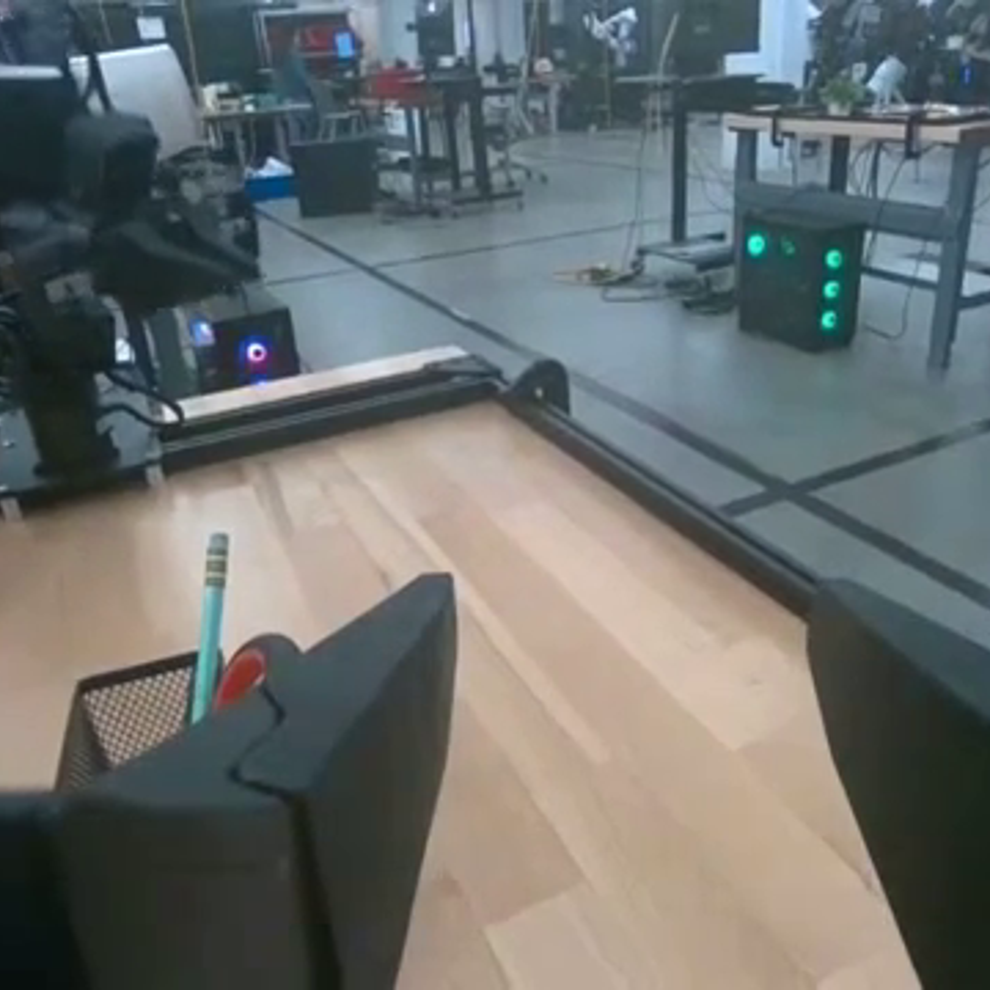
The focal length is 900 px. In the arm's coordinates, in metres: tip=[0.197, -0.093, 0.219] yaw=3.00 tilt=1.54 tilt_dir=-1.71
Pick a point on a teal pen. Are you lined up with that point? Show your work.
Teal pen: at (207, 631)
Spot straight below the gripper: below the image
Offset right in the image ~ -0.148 m
Offset up in the image ~ 0.203 m
Image right, in the arm's axes = (cos(yaw), sin(yaw)) = (cos(3.00), sin(3.00)) = (-0.990, 0.141)
Image up, in the arm's axes = (-sin(yaw), cos(yaw)) = (-0.141, -0.990)
Move = offset right * image right + offset up * image up = -0.148 * (-0.990, 0.141) + 0.203 * (-0.141, -0.990) = (0.118, -0.222) m
New position = tip + move = (0.197, -0.093) + (0.118, -0.222) = (0.315, -0.315) m
Length of the move = sqrt(0.118**2 + (-0.222)**2) = 0.251 m
Lined up (within 0.02 m)? 0.251 >= 0.02, so no
